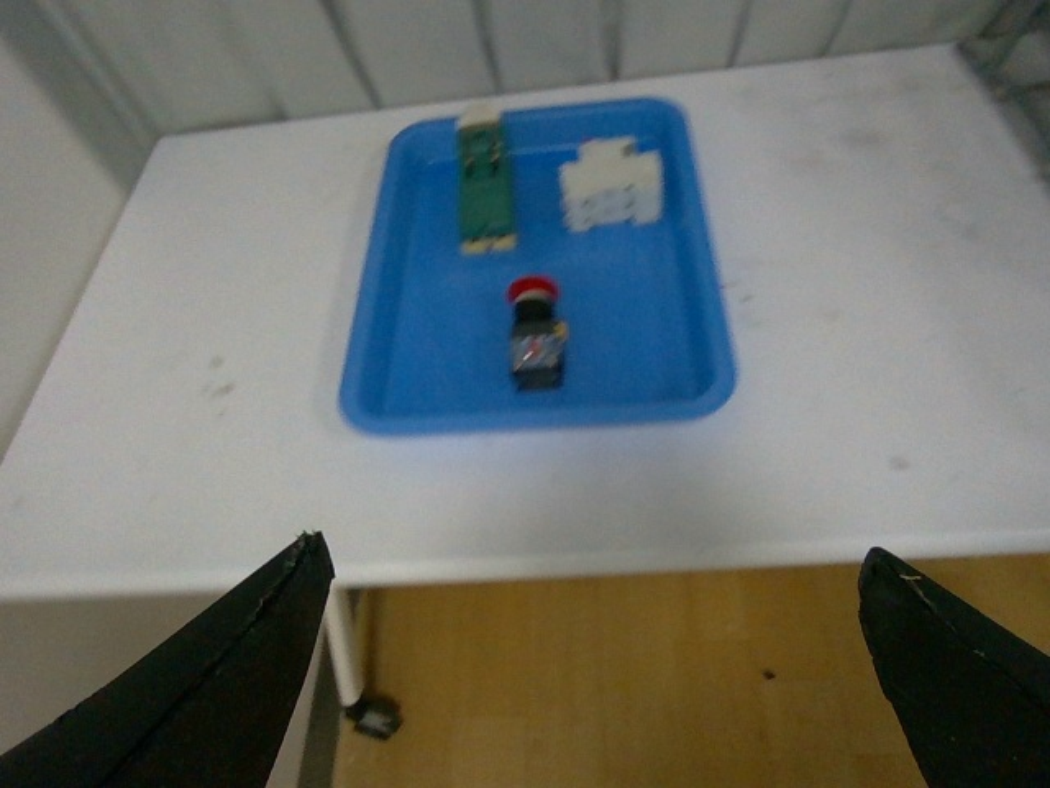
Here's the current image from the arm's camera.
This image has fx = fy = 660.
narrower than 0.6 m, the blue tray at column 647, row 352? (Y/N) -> Y.
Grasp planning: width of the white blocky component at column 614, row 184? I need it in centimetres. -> 7.7 cm.
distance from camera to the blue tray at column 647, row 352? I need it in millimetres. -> 461 mm.
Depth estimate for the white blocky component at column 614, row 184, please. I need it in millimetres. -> 505 mm.
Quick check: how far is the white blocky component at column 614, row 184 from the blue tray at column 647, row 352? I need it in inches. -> 5.5 in.
